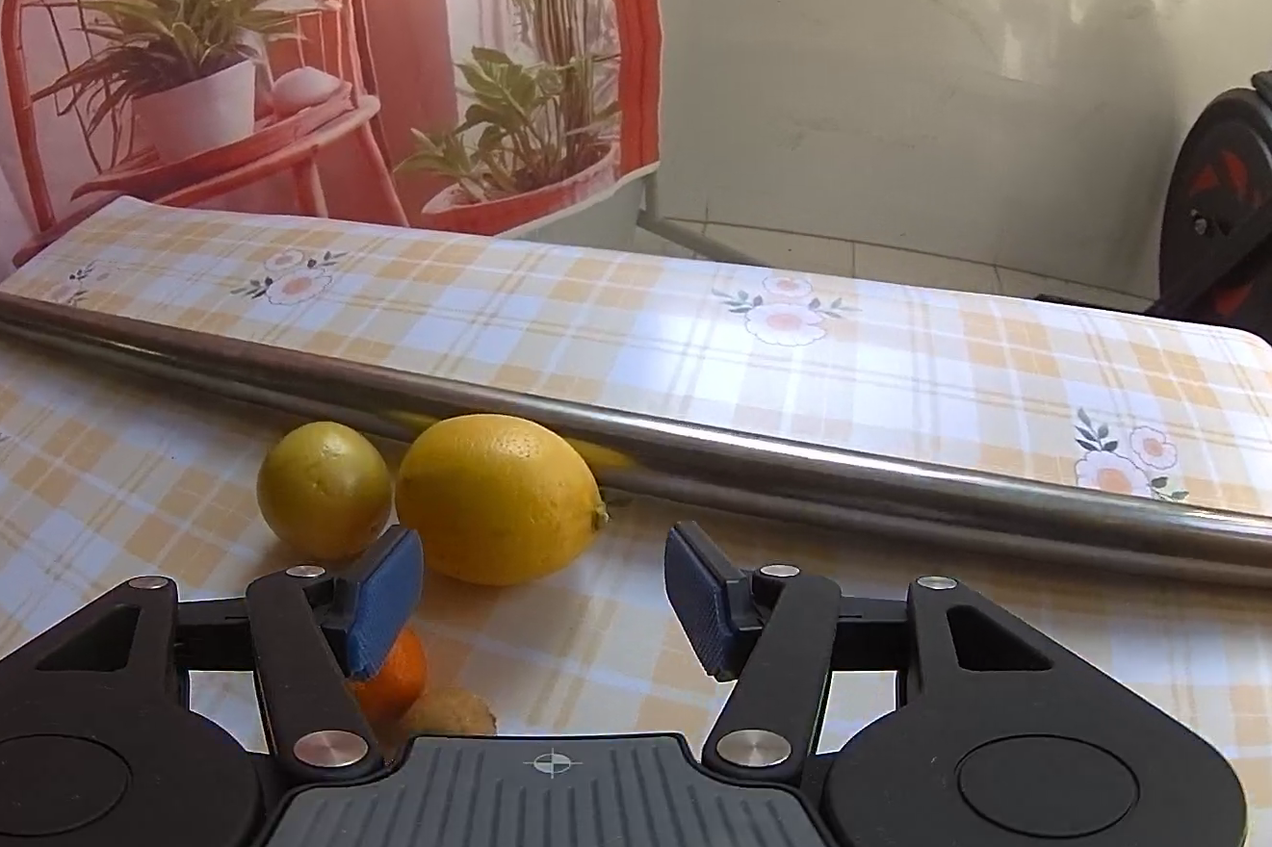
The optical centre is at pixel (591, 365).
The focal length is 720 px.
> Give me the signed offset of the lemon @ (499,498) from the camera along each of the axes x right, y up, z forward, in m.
[-0.014, -0.036, 0.202]
